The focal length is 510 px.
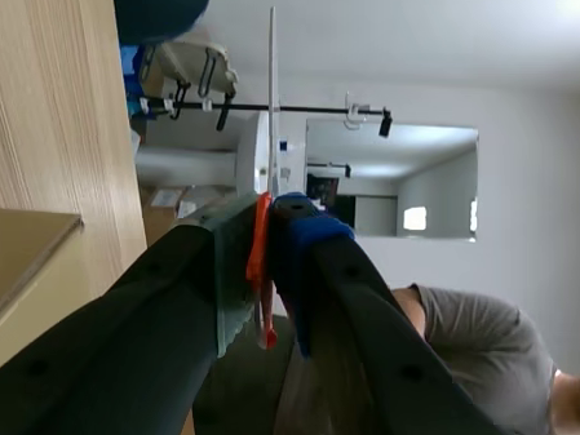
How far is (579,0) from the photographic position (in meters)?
1.555

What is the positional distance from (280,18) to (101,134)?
1.566m

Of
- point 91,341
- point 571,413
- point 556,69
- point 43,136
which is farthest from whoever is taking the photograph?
point 556,69

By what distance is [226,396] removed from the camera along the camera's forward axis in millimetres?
1091

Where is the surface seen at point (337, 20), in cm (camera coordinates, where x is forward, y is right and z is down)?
(184.1, 17.8, -73.6)

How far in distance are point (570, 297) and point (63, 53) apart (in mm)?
2581

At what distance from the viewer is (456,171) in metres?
2.617

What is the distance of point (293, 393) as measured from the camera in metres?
1.085

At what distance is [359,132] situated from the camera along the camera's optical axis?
100.07 inches

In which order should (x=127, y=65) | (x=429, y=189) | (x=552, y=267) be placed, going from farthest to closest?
(x=429, y=189) → (x=552, y=267) → (x=127, y=65)

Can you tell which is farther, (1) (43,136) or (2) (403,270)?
(2) (403,270)

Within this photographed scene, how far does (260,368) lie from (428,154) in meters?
1.927

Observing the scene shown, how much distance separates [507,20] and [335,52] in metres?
0.709

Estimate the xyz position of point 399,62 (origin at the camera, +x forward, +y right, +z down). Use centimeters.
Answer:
(219.6, 48.8, -68.9)

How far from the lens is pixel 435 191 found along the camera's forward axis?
8.950 feet

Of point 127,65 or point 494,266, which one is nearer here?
point 127,65

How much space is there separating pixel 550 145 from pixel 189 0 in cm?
234.8

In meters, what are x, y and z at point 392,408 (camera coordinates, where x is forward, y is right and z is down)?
(0.061, 0.012, 0.023)

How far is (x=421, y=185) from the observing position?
110.06 inches

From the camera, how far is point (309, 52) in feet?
7.071

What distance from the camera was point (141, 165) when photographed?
2318mm

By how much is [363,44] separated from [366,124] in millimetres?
488

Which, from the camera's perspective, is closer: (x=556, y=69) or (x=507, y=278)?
(x=556, y=69)
